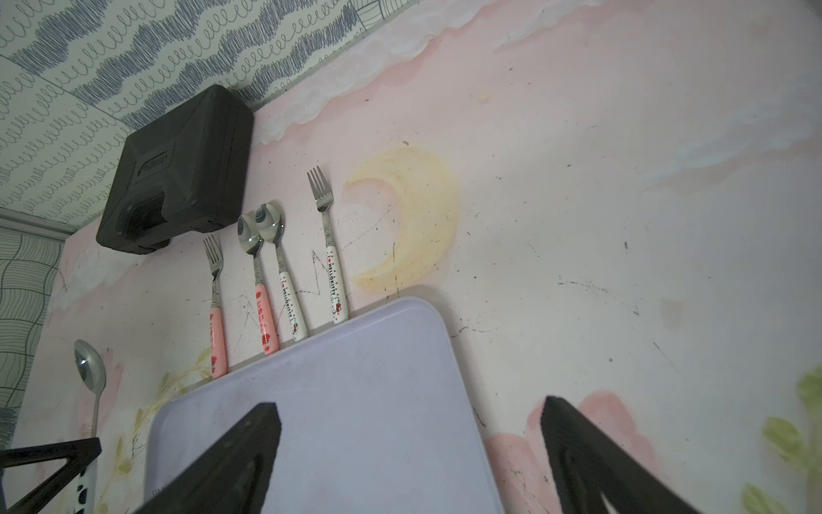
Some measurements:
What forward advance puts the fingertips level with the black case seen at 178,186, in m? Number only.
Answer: 0.300
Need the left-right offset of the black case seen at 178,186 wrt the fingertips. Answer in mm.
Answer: 296 left
